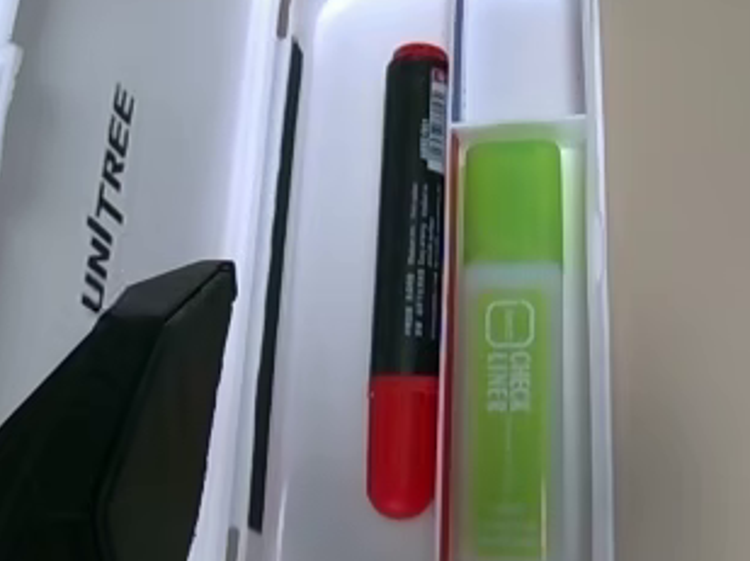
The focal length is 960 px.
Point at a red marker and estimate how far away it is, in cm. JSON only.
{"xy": [408, 246], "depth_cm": 24.1}
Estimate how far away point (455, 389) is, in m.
0.231
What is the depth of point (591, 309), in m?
0.238
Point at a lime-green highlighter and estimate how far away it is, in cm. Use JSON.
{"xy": [513, 178], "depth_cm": 24.4}
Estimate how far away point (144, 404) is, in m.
0.090
